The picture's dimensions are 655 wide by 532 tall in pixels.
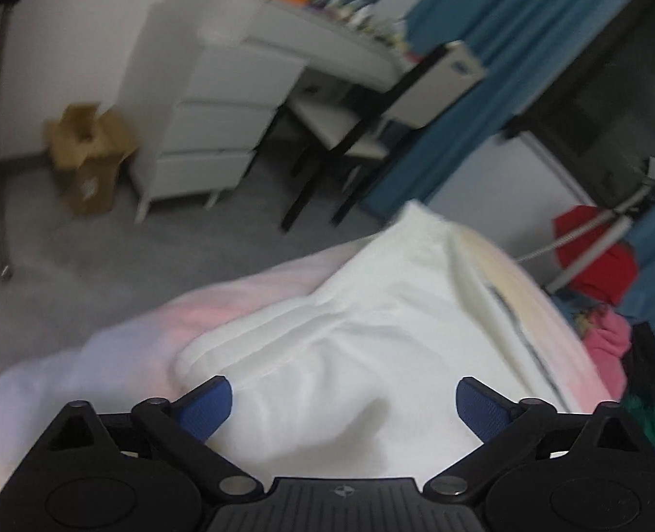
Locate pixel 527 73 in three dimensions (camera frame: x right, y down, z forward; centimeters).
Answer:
(97.8, -98.7, 142.6)

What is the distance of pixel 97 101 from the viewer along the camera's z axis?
102.8cm

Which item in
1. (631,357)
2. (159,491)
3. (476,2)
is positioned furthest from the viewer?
(476,2)

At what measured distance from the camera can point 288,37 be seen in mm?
894

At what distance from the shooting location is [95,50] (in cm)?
86.3

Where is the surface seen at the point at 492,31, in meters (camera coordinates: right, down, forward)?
(0.866, -1.294, 1.511)

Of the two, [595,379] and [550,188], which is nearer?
[595,379]

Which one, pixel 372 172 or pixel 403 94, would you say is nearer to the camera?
pixel 403 94

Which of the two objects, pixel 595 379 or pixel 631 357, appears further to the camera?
pixel 631 357

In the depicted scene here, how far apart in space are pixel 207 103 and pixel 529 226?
1.59m

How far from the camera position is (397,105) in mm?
1160

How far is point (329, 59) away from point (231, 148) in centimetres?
44.7

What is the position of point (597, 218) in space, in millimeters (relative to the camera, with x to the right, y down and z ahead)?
(994, -198, 1061)

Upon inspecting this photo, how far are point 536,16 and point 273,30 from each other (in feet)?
4.78

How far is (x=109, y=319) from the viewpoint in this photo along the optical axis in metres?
0.89

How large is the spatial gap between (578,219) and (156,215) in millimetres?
1659

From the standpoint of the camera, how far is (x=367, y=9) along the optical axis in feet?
4.30

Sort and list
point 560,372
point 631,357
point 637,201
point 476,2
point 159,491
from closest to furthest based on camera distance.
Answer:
point 159,491 < point 560,372 < point 637,201 < point 631,357 < point 476,2

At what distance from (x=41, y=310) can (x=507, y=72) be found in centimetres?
219.8

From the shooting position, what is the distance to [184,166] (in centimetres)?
107.7

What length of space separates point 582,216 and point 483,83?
2.866ft

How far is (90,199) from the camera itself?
100.4cm

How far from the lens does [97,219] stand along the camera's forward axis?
106.9cm
